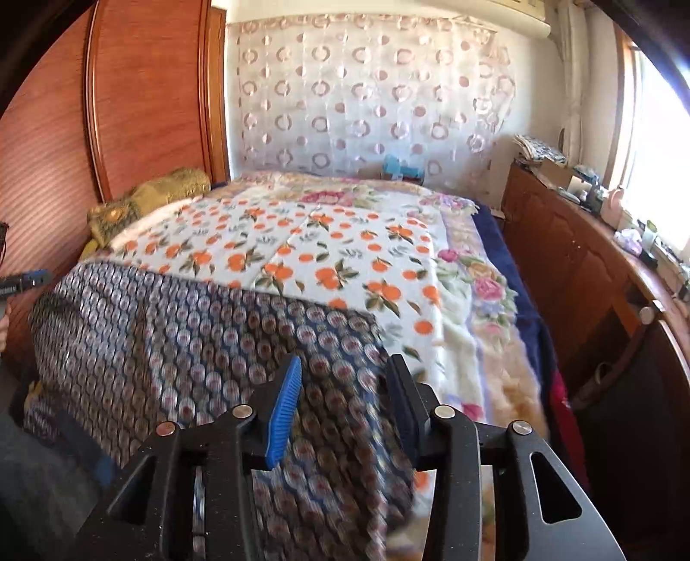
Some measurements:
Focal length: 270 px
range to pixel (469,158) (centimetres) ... 163.7
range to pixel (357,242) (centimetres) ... 38.3
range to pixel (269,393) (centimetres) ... 8.7
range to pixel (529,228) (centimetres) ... 133.0
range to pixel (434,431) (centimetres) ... 7.1
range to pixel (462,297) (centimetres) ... 68.4
